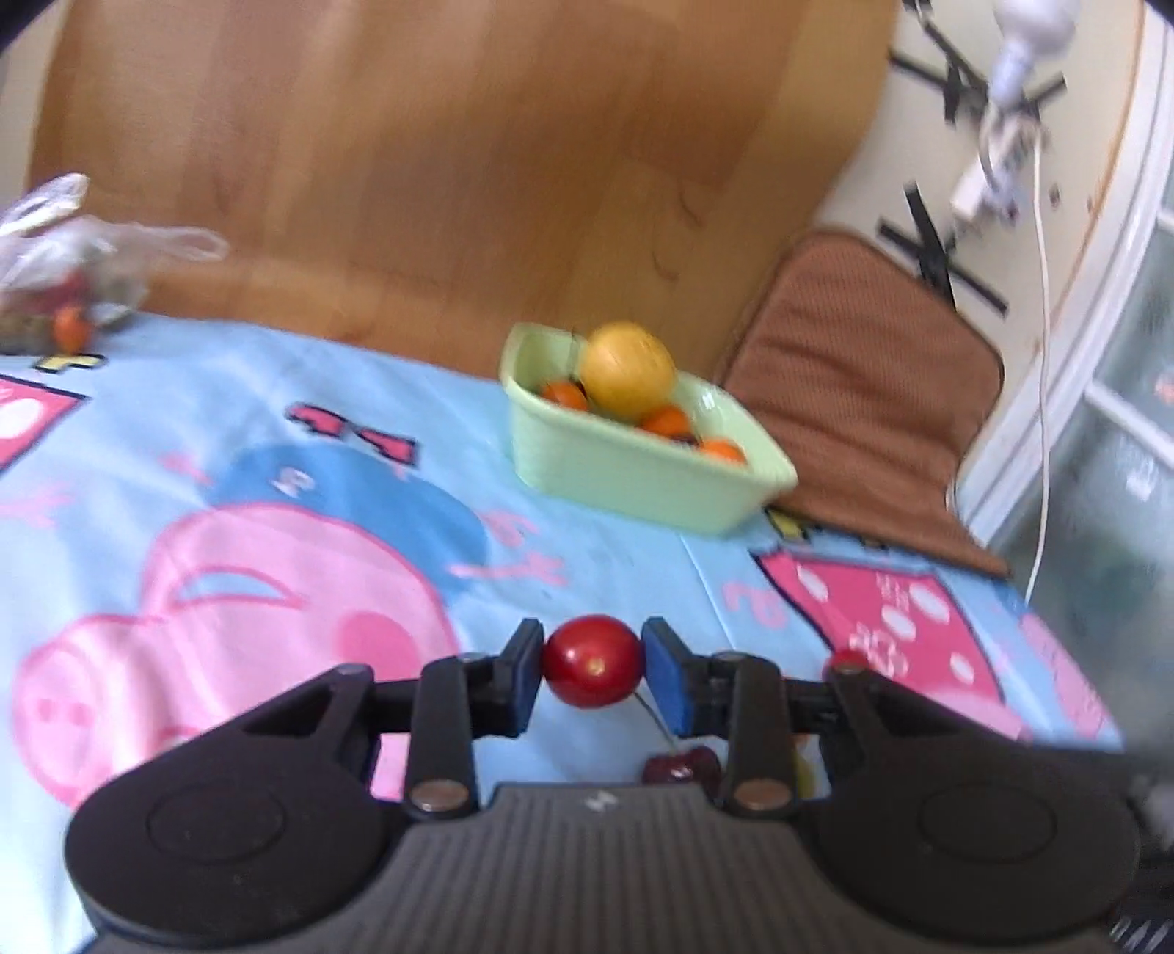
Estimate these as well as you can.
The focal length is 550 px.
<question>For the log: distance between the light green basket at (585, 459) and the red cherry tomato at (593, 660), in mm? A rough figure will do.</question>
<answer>151 millimetres</answer>
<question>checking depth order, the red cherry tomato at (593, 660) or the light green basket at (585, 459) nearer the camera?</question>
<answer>the red cherry tomato</answer>
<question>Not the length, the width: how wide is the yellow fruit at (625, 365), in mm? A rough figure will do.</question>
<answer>64 millimetres</answer>
